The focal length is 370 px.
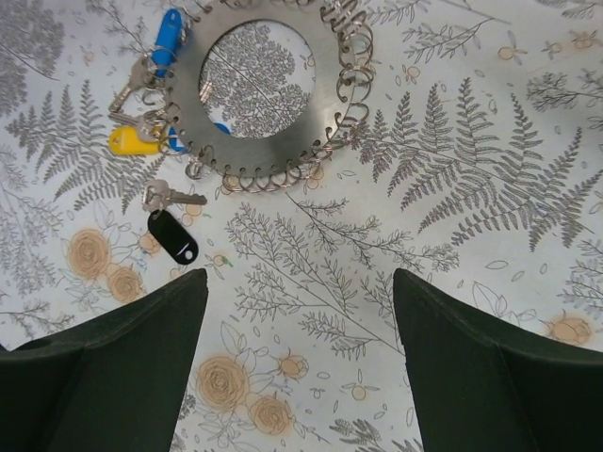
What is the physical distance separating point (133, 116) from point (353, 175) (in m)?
0.178

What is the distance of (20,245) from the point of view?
1.009ft

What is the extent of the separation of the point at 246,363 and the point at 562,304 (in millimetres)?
206

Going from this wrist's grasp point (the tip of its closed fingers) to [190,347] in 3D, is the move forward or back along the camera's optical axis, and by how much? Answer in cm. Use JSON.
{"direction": "back", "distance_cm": 2.1}

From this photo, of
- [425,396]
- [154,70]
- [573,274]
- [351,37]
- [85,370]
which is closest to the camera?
[85,370]

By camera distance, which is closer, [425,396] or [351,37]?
[425,396]

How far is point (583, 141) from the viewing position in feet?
0.714

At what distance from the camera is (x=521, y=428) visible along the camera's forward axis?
6.4 cm

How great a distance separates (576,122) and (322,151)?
15.4 cm

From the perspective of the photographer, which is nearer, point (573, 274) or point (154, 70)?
point (573, 274)

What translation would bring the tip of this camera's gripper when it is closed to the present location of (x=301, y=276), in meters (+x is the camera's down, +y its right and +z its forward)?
(0.013, 0.001, 0.105)

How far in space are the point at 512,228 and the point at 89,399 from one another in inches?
9.16

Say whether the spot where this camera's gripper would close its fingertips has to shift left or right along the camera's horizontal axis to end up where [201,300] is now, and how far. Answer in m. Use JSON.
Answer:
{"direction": "left", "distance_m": 0.037}

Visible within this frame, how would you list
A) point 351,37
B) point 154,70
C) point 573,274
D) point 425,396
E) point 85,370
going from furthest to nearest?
point 154,70, point 351,37, point 573,274, point 425,396, point 85,370

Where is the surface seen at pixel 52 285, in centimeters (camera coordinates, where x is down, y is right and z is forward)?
(4.6, -20.4, 30.0)

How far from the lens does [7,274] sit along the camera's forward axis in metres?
0.310

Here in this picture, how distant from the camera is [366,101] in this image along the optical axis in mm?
247

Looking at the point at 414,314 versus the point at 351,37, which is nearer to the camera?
the point at 414,314

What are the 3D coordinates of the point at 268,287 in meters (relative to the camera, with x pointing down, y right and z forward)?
(0.040, -0.024, 0.259)

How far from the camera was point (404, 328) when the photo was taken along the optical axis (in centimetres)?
13.2

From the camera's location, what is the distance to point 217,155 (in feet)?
0.865

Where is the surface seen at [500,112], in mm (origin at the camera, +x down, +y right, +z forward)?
(-73, 124, 228)

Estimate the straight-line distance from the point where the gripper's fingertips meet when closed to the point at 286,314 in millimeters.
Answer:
114

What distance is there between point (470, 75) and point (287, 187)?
0.451ft

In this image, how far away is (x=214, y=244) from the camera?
26.9 cm

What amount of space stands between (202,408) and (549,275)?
249 millimetres

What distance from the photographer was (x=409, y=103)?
24.0 centimetres
